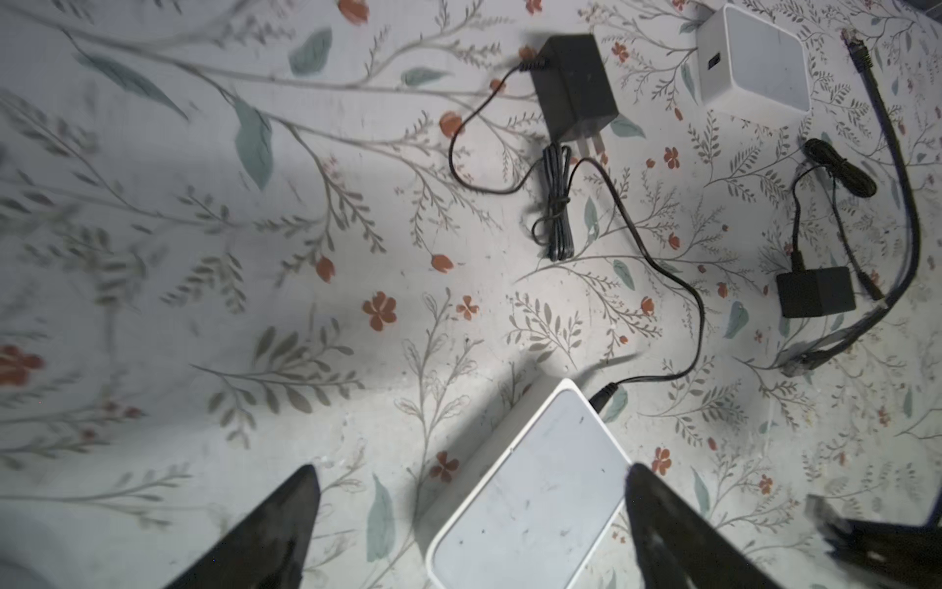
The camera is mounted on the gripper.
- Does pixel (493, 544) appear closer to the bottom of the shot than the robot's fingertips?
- yes
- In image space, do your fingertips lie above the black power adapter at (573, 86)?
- no
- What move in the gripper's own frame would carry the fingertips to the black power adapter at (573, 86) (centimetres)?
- right by 6.1 centimetres / up by 10.2 centimetres / forward by 15.6 centimetres
